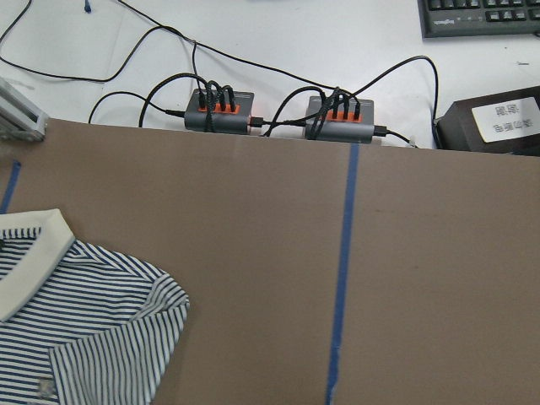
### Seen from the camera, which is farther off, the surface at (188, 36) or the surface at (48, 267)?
surface at (188, 36)

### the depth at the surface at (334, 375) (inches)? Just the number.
15.2

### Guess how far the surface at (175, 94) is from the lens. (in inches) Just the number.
24.0

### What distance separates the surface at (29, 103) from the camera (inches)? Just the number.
17.7

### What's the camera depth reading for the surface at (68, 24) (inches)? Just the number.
26.3

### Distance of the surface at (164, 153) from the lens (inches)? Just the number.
18.4

